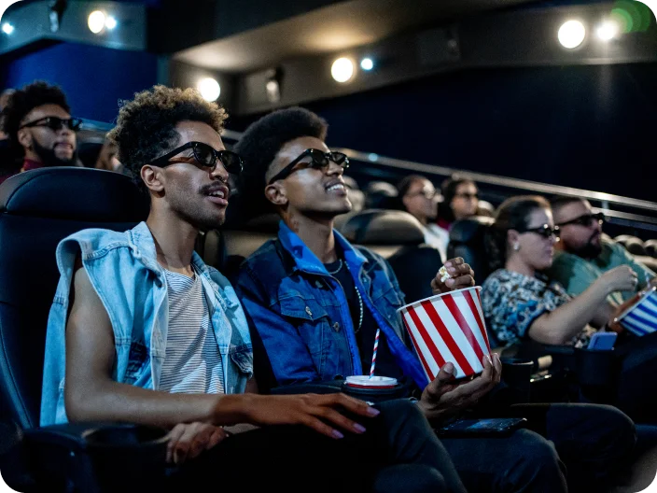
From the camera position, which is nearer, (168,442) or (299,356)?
(168,442)

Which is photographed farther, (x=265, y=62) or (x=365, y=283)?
(x=265, y=62)

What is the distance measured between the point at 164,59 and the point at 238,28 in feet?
3.17

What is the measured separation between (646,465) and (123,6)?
6.45 meters

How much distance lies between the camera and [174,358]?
1.45 metres

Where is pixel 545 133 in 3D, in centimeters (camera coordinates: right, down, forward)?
(243, -126, 743)

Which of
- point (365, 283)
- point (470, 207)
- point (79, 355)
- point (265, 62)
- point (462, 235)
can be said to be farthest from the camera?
point (265, 62)

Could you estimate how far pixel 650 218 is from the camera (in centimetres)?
589

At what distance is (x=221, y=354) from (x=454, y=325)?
1.80ft

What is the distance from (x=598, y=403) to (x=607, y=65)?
560cm

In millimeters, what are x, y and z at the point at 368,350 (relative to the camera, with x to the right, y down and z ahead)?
(117, 307, 1956)

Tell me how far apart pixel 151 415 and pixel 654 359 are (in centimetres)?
168

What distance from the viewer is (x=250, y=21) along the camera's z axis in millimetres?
6188

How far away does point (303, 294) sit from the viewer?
187 centimetres

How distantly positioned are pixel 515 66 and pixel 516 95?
0.32 m

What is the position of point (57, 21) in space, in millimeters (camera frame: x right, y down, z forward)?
(-2829, -2342, 6914)

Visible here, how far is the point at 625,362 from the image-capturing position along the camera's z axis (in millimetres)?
2178

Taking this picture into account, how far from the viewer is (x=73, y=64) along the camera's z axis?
23.4 feet

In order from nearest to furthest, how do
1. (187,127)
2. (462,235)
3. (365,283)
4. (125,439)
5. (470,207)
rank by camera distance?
(125,439)
(187,127)
(365,283)
(462,235)
(470,207)

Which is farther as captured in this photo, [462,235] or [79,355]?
[462,235]

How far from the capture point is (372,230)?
2.83 meters

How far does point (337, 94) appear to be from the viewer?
7.54 metres

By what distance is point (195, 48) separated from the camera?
261 inches
